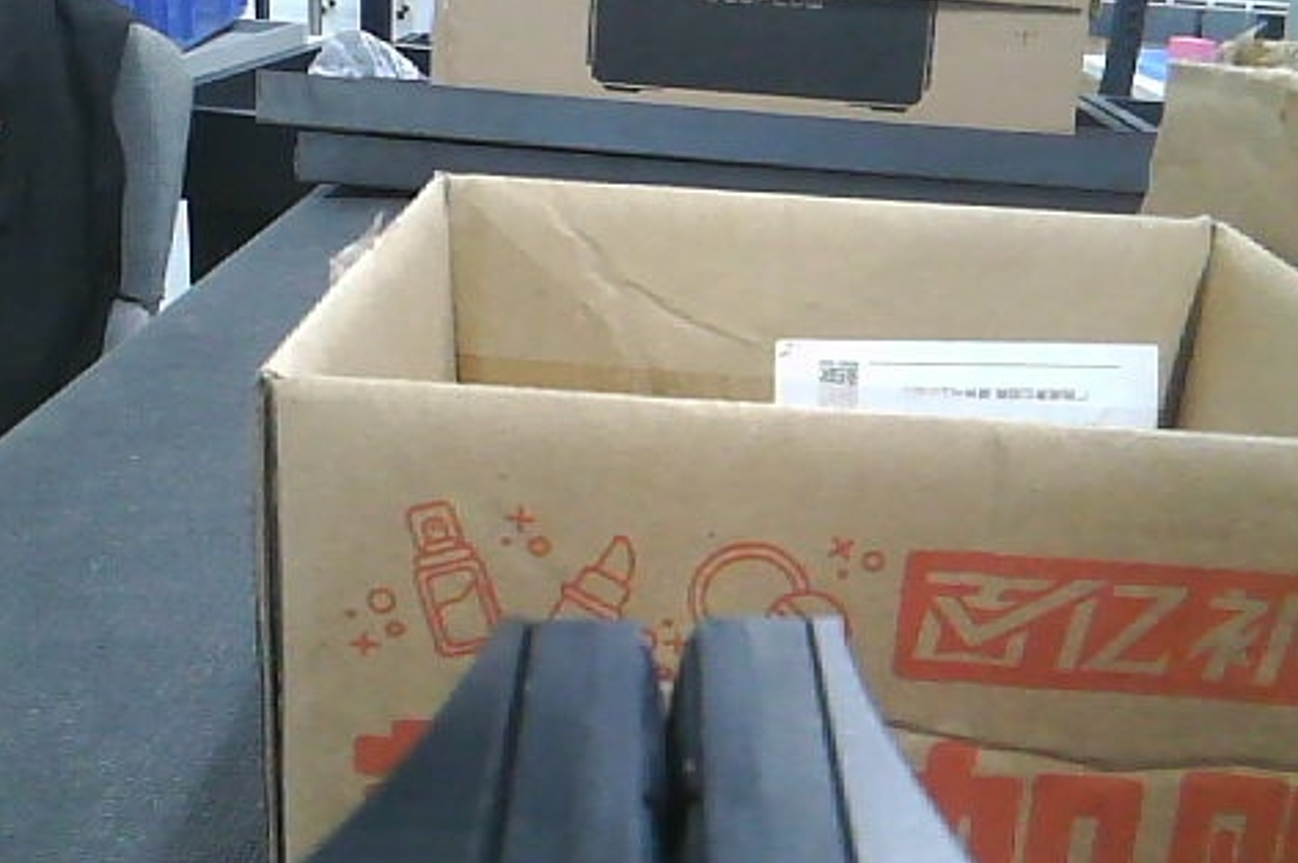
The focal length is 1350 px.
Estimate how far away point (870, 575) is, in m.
0.223
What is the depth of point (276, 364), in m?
0.225
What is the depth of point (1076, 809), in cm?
23.4
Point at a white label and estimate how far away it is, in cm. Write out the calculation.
Location: (1098, 383)
Edges: (776, 379), (1155, 386)
Span in the image = √((1155 - 776)² + (386 - 379)²) = 379 px
True span ≈ 9.6 cm
Depth = focal length · true span / span in the image = 1350 · 9.6 / 379 = 34.2 cm
